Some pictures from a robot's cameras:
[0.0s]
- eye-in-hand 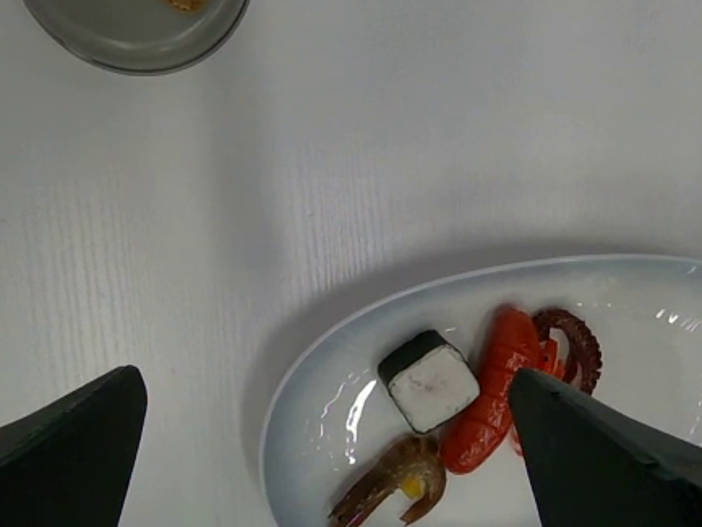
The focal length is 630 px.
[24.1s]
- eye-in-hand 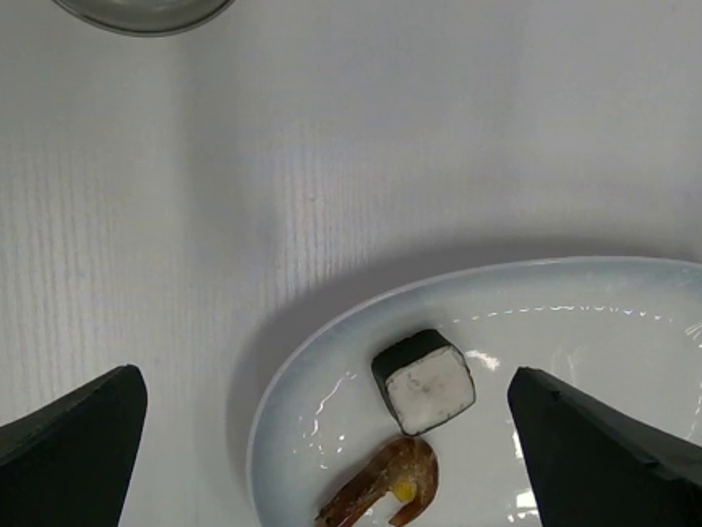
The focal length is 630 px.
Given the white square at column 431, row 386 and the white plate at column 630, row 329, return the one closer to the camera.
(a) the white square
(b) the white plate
a
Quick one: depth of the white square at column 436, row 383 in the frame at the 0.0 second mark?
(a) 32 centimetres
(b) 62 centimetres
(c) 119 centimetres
a
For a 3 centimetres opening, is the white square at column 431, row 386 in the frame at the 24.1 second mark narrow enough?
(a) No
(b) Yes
a
